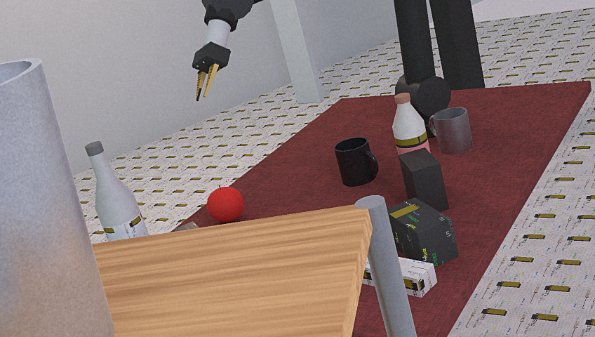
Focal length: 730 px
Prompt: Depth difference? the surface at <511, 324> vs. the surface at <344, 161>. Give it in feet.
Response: around 2.0 ft

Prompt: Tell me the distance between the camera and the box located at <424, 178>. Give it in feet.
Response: around 4.5 ft

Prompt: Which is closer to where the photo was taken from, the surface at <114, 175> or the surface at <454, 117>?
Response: the surface at <114, 175>

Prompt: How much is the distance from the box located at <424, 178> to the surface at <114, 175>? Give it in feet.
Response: around 1.9 ft

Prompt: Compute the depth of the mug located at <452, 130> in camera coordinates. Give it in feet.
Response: around 5.3 ft

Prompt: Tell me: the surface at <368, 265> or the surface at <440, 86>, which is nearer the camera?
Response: the surface at <368, 265>

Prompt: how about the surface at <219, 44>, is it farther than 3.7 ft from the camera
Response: yes

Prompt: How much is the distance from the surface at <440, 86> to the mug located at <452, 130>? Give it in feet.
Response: around 0.5 ft

